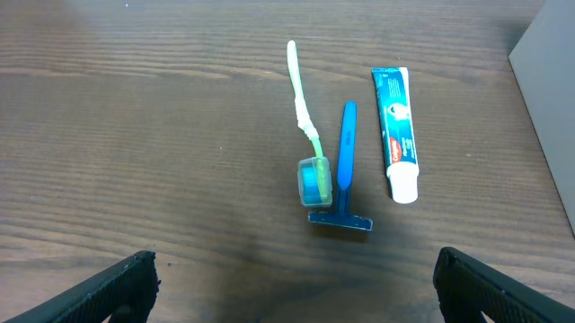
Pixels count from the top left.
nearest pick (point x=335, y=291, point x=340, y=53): point x=335, y=291
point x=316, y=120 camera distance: 25 cm
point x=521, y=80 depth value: 26 cm
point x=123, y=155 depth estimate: 25 cm
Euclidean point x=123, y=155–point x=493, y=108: 32 cm
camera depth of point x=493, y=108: 25 cm
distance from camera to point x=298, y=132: 25 cm
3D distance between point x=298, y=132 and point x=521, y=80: 21 cm
